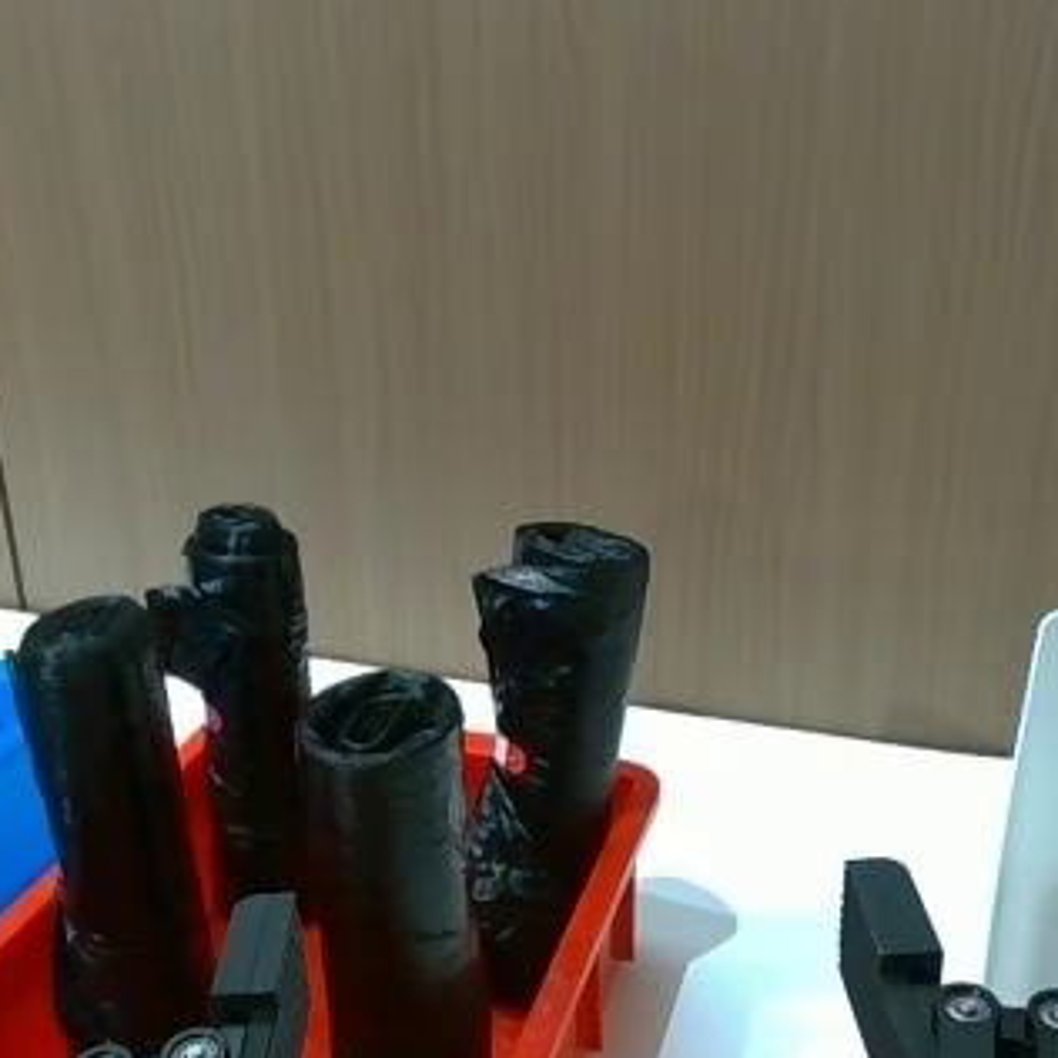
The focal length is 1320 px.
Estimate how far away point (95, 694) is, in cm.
36.5
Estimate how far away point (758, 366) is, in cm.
57.8
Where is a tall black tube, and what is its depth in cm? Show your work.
Pixel: (135, 962)
Endpoints: (54, 834), (183, 817)
Size in the image = √((183 - 54)² + (834 - 817)²) = 130 px
Real size ≈ 3.6 cm
Depth = focal length × real size / size in the image = 1320 × 3.6 / 130 = 36.6 cm
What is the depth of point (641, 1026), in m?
0.454
